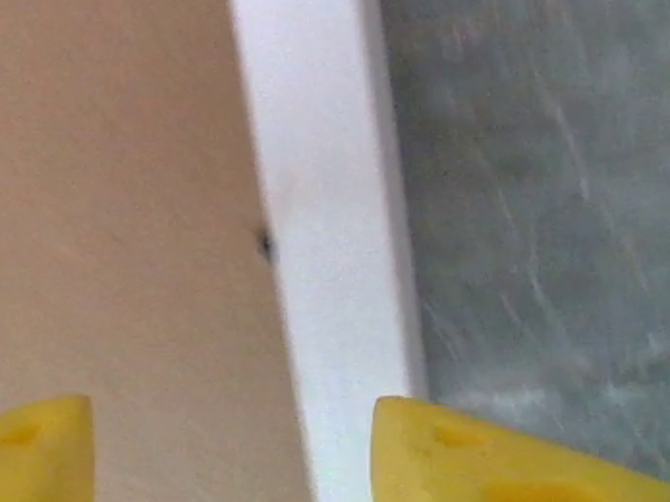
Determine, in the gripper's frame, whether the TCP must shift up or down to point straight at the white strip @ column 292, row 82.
up

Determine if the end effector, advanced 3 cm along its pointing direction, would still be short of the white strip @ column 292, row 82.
yep

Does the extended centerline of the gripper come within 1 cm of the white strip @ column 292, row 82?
nope

